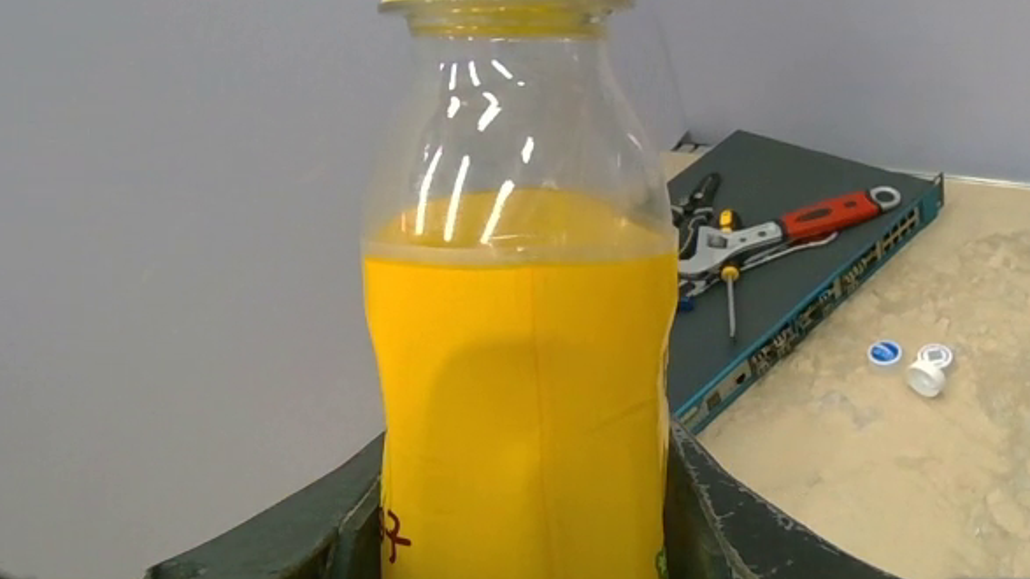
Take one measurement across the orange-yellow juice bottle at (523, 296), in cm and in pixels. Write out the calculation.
Real size ≈ 4.0 cm
Opposite edges: (365, 296), (674, 296)
Size in pixels = 674 - 365 = 309 px
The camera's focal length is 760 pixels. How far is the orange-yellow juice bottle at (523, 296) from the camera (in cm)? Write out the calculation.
Distance from the camera = focal length × real size / size in pixels = 760 × 4.0 / 309 = 9.8 cm
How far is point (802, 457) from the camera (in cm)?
65.2
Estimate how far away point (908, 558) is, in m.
0.56
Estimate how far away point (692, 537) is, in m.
0.09
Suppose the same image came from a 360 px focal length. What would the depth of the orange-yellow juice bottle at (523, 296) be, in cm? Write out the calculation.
Distance from the camera = focal length × real size / size in pixels = 360 × 4.0 / 309 = 4.7 cm
